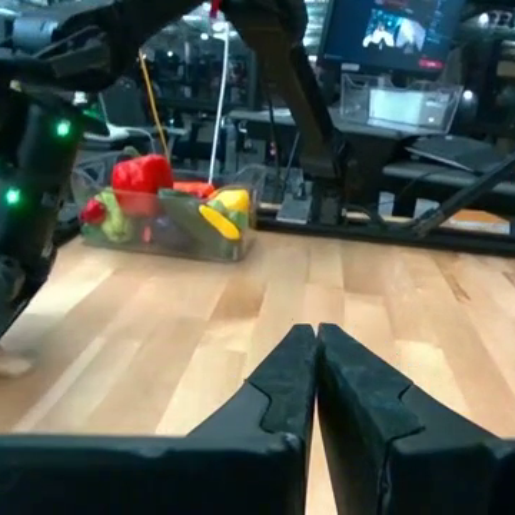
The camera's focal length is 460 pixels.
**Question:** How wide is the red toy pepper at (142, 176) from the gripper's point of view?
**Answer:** Something like 7.7 centimeters.

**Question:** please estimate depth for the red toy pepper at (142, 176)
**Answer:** 60.6 centimeters, roughly.

